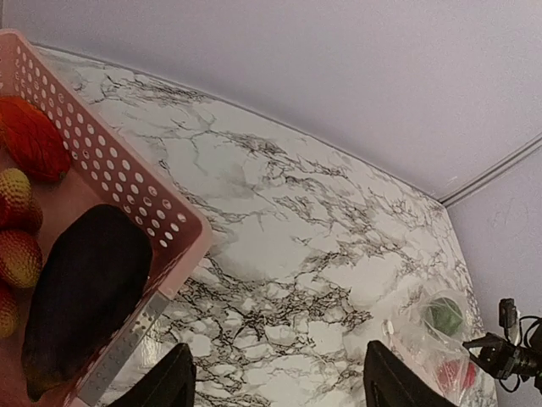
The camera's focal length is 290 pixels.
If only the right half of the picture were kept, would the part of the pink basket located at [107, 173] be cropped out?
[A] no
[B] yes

[B]

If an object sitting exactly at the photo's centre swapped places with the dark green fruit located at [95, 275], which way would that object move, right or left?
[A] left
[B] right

[A]

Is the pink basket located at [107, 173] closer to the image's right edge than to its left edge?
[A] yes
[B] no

[B]

